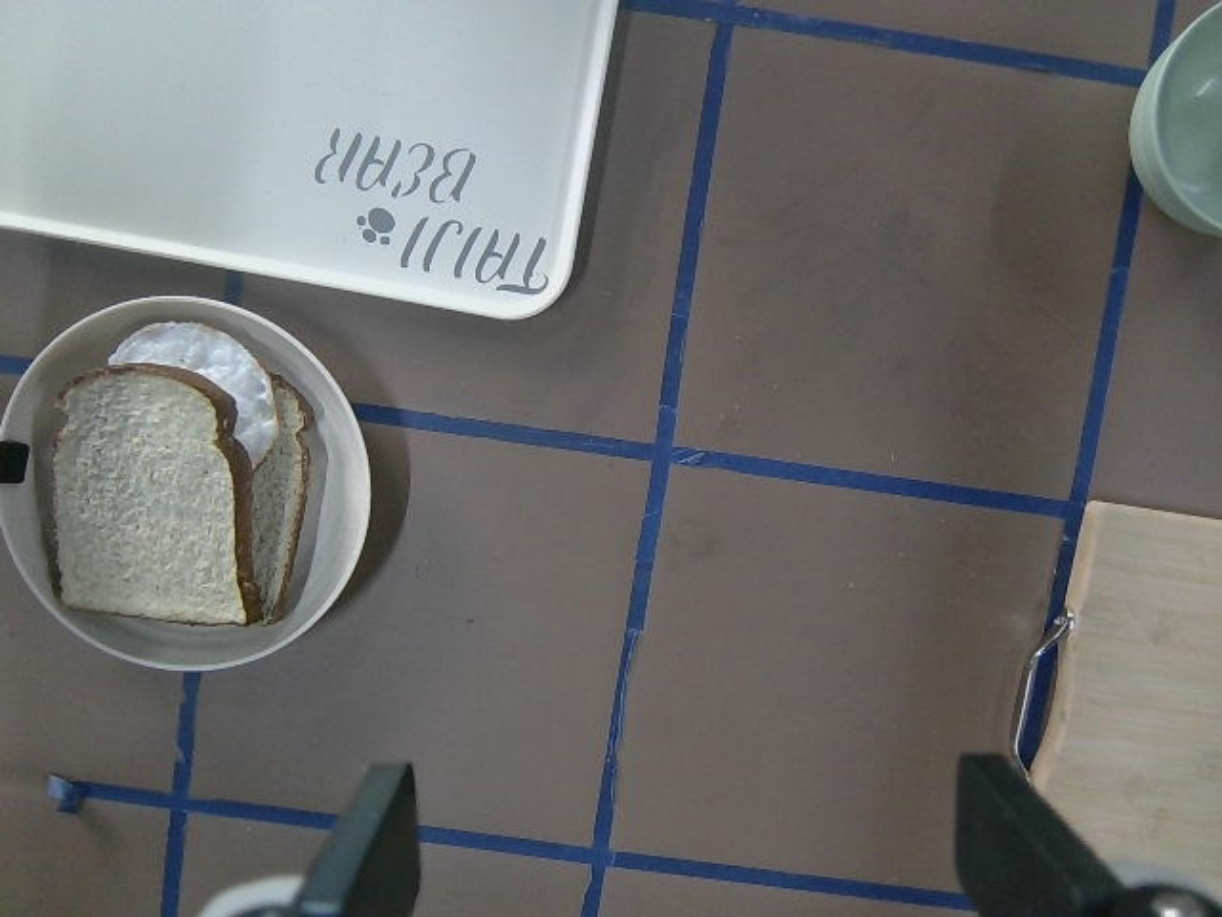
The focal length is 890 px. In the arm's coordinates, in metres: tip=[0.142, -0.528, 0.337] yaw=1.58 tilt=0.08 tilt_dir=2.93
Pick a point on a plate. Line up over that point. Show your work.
Plate: pixel (337, 507)
Going straight down, the gripper lands at: (628, 542)
Gap right in the image ≈ -0.161 m
Gap up in the image ≈ 0.023 m
Image right, in the arm's axes = (cos(yaw), sin(yaw)) = (cos(1.58), sin(1.58)) = (-0.009, 1.000)
Image up, in the arm's axes = (-sin(yaw), cos(yaw)) = (-1.000, -0.009)
Move = gap right × image right + gap up × image up = -0.161 × (-0.009, 1.000) + 0.023 × (-1.000, -0.009) = (-0.022, -0.161) m
Target = tip + move = (0.142, -0.528) + (-0.022, -0.161) = (0.120, -0.689) m
Length of the move = √((-0.022)² + (-0.161)²) = 0.162 m
Lined up already (within 0.02 m)? 0.162 ≥ 0.02, so no
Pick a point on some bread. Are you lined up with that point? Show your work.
Bread: pixel (149, 469)
Going straight down, the gripper lands at: (628, 542)
Gap right in the image ≈ -0.243 m
Gap up in the image ≈ 0.048 m
Image right, in the arm's axes = (cos(yaw), sin(yaw)) = (cos(1.58), sin(1.58)) = (-0.009, 1.000)
Image up, in the arm's axes = (-sin(yaw), cos(yaw)) = (-1.000, -0.009)
Move = gap right × image right + gap up × image up = -0.243 × (-0.009, 1.000) + 0.048 × (-1.000, -0.009) = (-0.046, -0.243) m
Target = tip + move = (0.142, -0.528) + (-0.046, -0.243) = (0.096, -0.771) m
Length of the move = √((-0.046)² + (-0.243)²) = 0.247 m
Lined up (within 0.02 m)? 0.247 ≥ 0.02, so no
